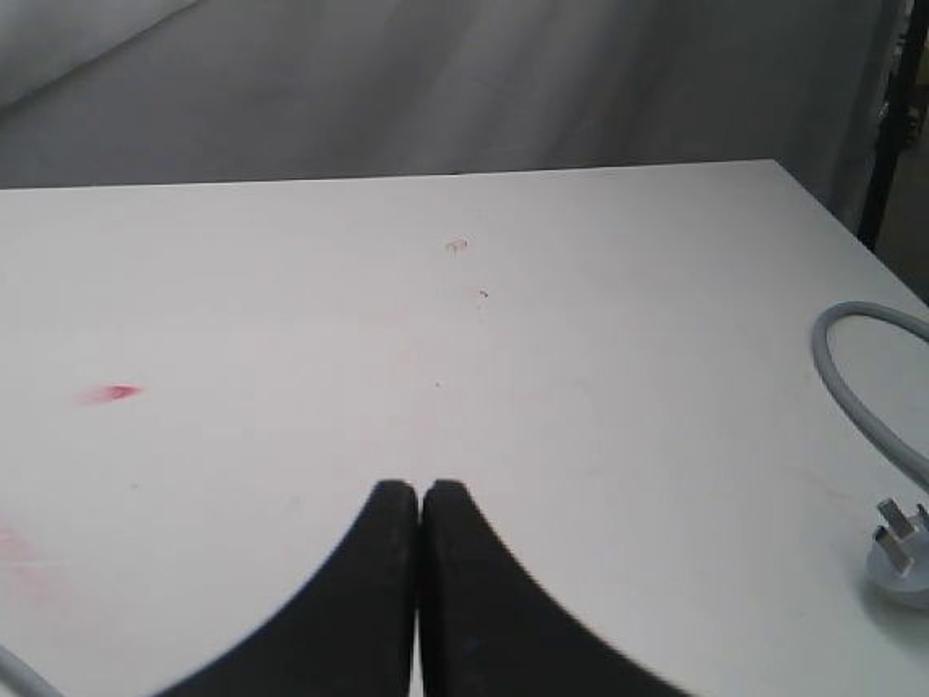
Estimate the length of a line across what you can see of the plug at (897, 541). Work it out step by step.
True size ~ 3.4 cm
Edge pixels: (897, 506), (897, 600)
Size in the image = 600 - 506 = 94 px
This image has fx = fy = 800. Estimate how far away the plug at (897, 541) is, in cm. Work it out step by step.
Depth = focal length * true size / size in the image = 800 * 3.4 / 94 = 28.9 cm
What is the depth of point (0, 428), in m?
0.414
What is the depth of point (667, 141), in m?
0.981
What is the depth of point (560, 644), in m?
0.072
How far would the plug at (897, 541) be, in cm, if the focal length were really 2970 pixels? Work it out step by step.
Depth = focal length * true size / size in the image = 2970 * 3.4 / 94 = 107.4 cm
